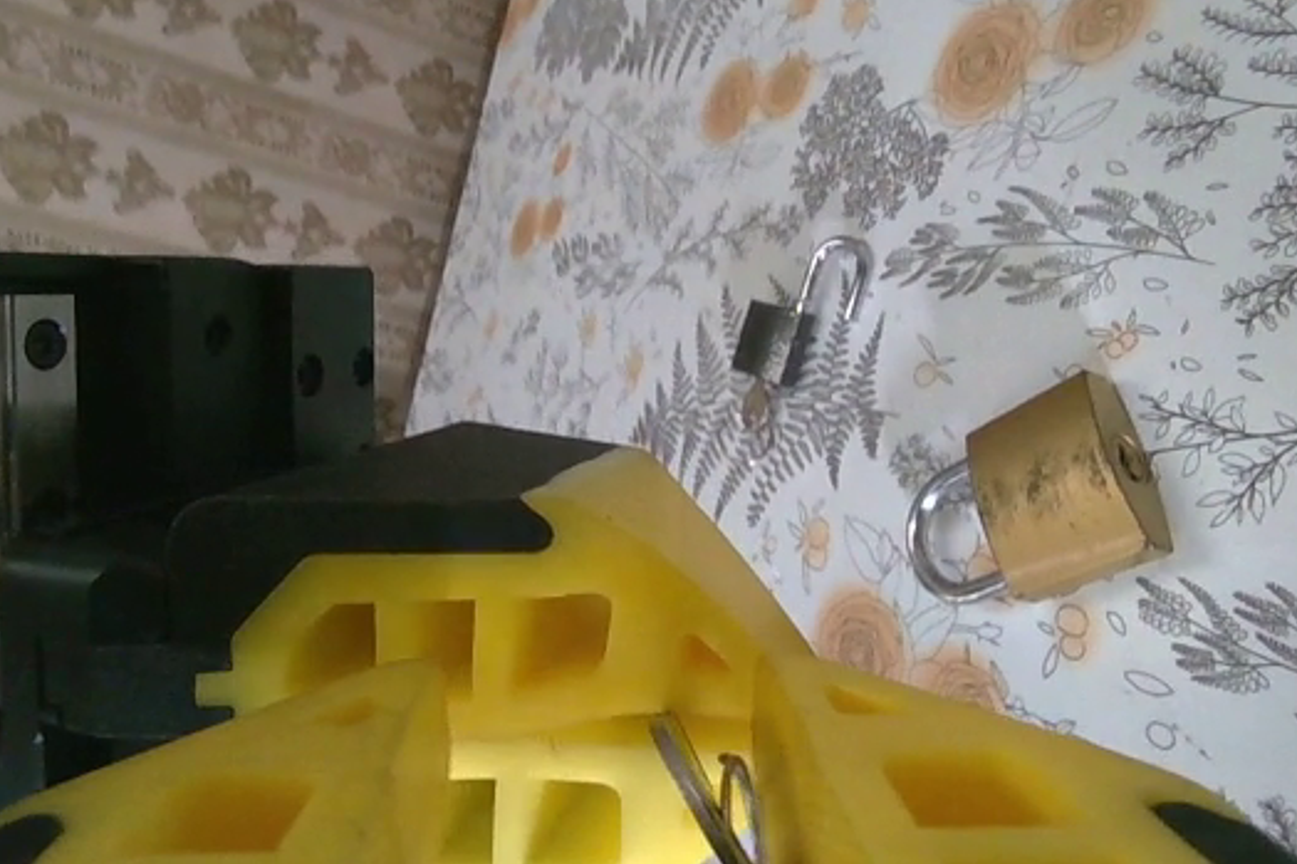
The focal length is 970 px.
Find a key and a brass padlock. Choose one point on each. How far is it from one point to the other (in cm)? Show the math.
Key: pixel (701, 810), depth ≈ 9.7 cm
Brass padlock: pixel (1058, 483), depth ≈ 23.5 cm
Difference in the image plane ≈ 10.4 cm
Depth difference = 23.5 − 9.7 = 13.8 cm
Straight-line distance = √(difference in the image plane² + depth difference²) = √(10.4² + 13.8²) = 17.3 cm
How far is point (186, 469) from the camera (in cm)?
12.6
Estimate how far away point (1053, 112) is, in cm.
28.5
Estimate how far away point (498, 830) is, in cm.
10.1
